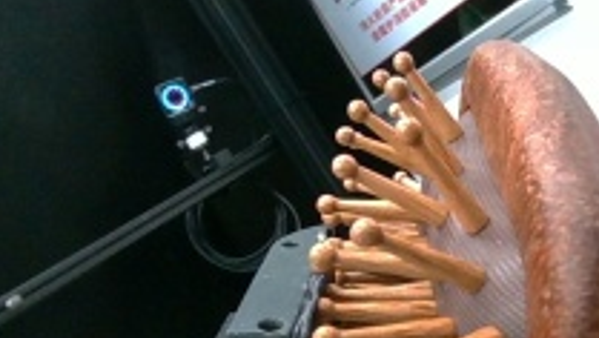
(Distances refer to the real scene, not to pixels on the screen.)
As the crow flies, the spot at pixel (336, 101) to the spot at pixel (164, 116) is thirty-nine centimetres.
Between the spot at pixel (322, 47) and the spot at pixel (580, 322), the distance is one hundred forty-one centimetres.
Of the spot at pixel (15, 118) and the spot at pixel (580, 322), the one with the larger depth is the spot at pixel (15, 118).
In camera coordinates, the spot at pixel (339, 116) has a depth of one hundred forty-nine centimetres.
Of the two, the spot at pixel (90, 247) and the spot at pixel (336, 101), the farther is the spot at pixel (336, 101).
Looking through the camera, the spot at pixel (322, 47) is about one hundred forty-five centimetres away.
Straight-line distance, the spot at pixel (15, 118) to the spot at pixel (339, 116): sixty-six centimetres.
